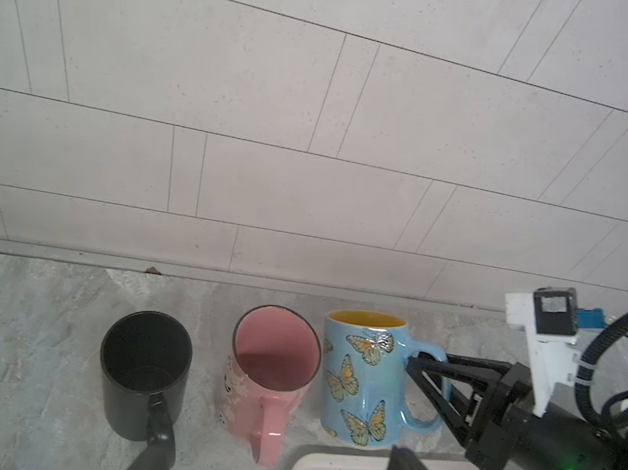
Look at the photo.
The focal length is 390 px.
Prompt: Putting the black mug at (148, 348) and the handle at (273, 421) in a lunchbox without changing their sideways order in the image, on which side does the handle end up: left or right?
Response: Right.

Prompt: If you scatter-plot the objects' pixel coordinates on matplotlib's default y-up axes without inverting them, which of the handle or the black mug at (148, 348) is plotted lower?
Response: The black mug.

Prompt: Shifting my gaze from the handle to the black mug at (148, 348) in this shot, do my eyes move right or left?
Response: Left.

